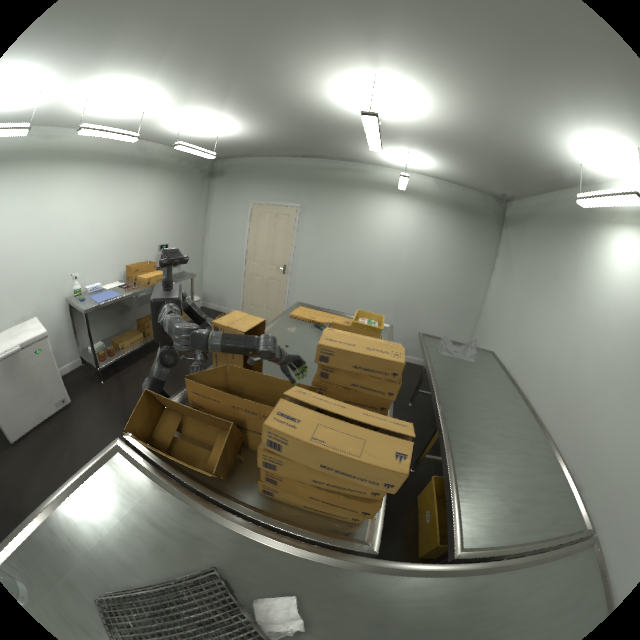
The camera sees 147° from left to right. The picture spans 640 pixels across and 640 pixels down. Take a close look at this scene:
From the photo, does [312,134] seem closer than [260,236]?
Yes

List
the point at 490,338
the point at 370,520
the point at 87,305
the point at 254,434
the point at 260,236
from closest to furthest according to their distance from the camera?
the point at 370,520, the point at 254,434, the point at 87,305, the point at 490,338, the point at 260,236

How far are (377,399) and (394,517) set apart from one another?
1.155 metres

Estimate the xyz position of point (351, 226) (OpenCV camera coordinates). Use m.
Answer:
(0.450, -1.335, 3.370)

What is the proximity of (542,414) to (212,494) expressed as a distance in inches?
90.83

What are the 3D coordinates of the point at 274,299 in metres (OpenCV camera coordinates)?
(-0.753, -0.339, 4.072)

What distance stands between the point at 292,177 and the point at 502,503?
4.192 metres

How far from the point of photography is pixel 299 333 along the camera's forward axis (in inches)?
83.39

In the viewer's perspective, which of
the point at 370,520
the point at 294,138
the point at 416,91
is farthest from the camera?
the point at 294,138

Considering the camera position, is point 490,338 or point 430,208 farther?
point 430,208

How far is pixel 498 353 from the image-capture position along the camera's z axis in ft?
7.963

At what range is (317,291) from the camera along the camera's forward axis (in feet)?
12.541

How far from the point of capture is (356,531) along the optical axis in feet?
2.144

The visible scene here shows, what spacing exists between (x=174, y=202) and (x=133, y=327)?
6.448 ft

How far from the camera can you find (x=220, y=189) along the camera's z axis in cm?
368.1

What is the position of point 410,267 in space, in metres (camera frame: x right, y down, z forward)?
(1.286, -0.746, 3.331)

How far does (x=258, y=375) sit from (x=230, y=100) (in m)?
2.134

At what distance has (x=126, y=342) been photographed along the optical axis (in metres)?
2.369

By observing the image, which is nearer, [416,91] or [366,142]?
[416,91]

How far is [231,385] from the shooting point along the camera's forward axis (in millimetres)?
1051

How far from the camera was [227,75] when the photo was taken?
39.58 inches

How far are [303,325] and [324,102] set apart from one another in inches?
76.85

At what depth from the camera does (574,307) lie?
1.232m
